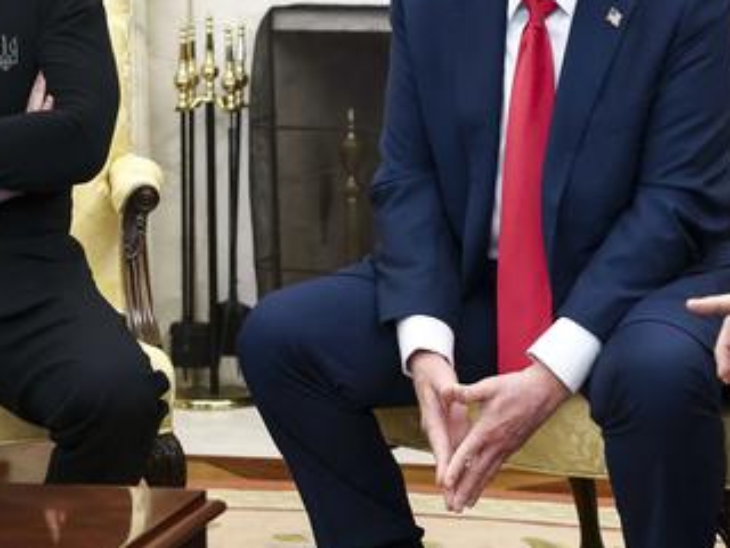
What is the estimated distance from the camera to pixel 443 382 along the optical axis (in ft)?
10.1

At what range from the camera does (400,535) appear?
3239mm

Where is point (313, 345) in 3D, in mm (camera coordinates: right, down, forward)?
(-72, 101, 3215)

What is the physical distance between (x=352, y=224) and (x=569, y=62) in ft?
7.80

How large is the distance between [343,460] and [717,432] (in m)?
0.57

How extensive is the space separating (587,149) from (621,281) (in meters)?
0.21

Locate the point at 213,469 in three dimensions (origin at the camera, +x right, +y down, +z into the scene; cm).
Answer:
(-31, 40, 468)

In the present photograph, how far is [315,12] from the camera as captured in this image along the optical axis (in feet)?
17.8

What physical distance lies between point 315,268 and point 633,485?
8.88 ft

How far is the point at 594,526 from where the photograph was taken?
150 inches

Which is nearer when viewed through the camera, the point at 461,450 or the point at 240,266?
the point at 461,450

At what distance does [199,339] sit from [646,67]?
252cm

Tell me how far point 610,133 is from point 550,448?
45cm

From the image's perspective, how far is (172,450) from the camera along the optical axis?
3435 mm

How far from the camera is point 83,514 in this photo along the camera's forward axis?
2503 mm

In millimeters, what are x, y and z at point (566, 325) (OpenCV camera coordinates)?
(271, 69, 3041)

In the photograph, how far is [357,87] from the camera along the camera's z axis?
5520 millimetres

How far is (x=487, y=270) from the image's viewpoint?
3.29 m

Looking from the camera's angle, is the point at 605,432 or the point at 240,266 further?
the point at 240,266

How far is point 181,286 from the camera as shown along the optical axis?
5.57 m

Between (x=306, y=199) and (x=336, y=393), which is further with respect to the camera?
(x=306, y=199)
